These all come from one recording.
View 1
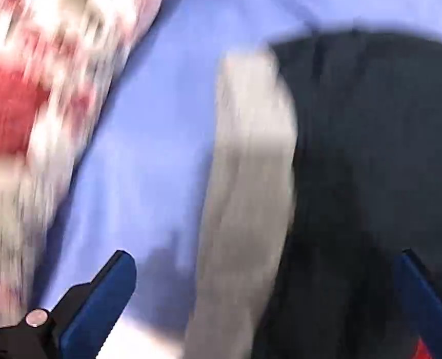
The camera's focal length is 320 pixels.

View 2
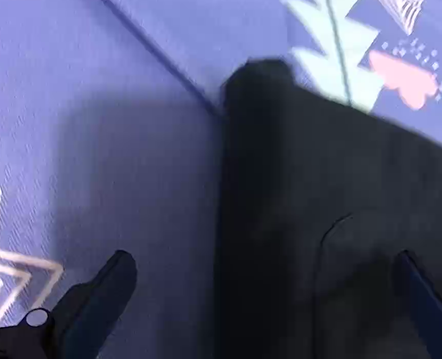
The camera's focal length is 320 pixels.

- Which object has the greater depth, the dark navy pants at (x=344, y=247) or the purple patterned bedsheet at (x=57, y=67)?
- the purple patterned bedsheet
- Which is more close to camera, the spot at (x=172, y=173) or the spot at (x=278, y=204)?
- the spot at (x=278, y=204)
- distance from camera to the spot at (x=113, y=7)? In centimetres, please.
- 16.3 centimetres
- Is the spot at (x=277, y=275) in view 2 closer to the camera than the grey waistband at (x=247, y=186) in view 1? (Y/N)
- Y
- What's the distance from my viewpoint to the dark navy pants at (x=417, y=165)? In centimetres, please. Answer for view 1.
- 16.4 centimetres
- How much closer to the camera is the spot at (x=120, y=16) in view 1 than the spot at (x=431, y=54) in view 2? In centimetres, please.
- 4.3 centimetres
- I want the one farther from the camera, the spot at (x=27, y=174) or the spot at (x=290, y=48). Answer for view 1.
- the spot at (x=290, y=48)
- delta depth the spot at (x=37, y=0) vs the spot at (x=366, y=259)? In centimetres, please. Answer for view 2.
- 4.1 centimetres
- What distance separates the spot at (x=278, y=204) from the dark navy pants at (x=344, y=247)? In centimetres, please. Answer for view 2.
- 3.0 centimetres
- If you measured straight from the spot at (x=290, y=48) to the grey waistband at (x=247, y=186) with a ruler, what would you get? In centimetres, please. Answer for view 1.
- 11.2 centimetres
